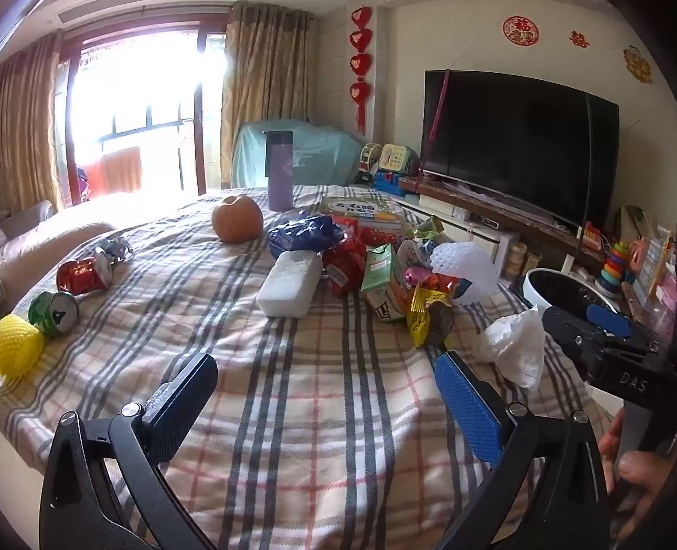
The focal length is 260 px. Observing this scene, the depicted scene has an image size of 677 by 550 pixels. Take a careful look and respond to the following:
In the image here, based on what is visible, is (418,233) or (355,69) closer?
(418,233)

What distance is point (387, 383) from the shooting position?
206 mm

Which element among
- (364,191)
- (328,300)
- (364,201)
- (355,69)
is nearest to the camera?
(328,300)

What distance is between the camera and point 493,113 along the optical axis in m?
1.077

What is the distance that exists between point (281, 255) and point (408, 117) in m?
1.941

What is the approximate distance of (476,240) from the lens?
1.224m

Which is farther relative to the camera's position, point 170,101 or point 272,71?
point 170,101

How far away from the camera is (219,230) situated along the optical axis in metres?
0.420

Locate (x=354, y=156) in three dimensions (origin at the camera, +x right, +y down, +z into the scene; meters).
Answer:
(0.129, -0.895, 1.867)

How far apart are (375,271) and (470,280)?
108 millimetres

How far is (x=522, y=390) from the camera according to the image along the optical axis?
192 mm

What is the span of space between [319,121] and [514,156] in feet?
6.760

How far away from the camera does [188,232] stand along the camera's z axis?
1.482 feet

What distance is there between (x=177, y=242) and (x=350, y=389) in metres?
0.403

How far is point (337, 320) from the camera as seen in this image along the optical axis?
0.885ft

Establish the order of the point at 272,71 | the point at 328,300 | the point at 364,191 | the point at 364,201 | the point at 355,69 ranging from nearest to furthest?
the point at 328,300, the point at 364,201, the point at 364,191, the point at 355,69, the point at 272,71

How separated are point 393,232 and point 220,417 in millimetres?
427

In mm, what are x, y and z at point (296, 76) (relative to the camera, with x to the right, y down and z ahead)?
(-407, -2074, 2169)

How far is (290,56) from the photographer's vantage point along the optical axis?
199.4cm

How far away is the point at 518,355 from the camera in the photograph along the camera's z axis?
0.190 m

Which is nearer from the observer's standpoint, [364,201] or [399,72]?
[364,201]

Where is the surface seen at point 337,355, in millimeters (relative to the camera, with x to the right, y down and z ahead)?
(0, 74, 236)

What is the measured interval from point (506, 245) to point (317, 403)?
1280mm
